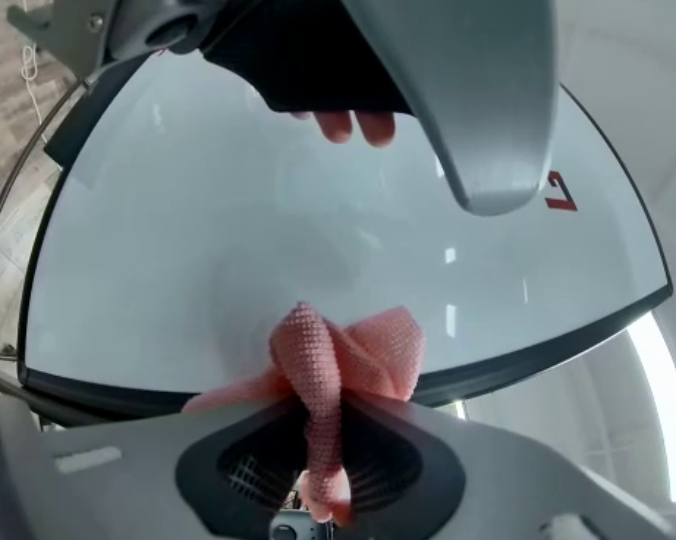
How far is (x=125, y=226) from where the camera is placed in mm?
169

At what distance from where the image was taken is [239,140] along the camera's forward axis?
0.19 meters

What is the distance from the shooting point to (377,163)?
0.618ft

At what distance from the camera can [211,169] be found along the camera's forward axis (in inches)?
7.15
